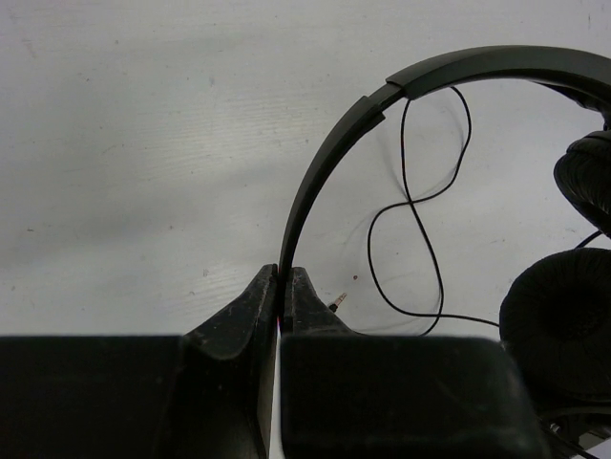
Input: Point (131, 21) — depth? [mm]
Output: 266
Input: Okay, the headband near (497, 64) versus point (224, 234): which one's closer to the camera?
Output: headband near (497, 64)
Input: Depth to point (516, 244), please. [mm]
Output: 409
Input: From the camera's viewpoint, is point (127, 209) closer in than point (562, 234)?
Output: yes
